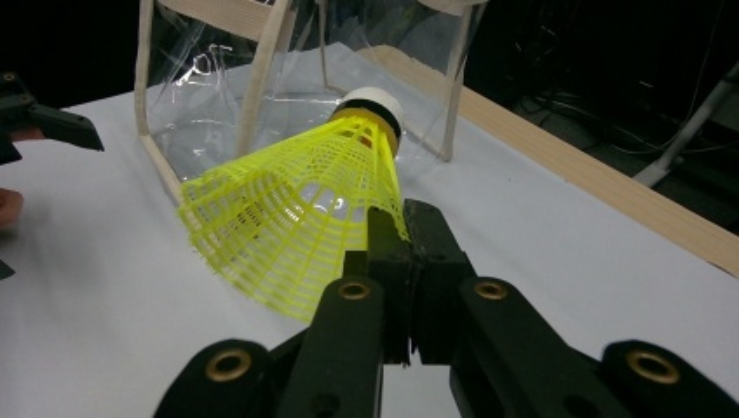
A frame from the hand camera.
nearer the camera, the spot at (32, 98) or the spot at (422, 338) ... The spot at (422, 338).
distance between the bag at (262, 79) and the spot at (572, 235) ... 282 millimetres.
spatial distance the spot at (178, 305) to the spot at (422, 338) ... 235 millimetres.
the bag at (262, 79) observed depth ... 234 millimetres.
